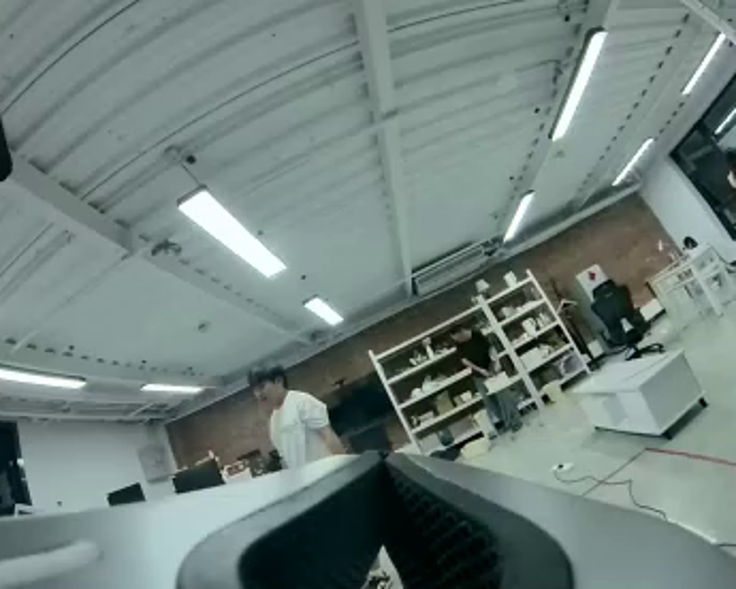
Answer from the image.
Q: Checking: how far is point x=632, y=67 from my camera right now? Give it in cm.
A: 247.0
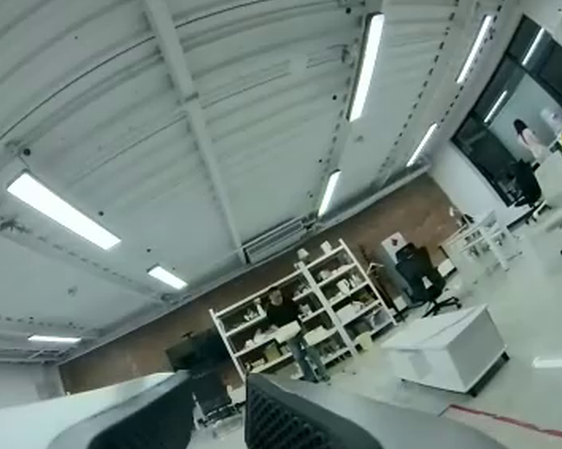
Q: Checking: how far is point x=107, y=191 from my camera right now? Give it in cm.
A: 190.9
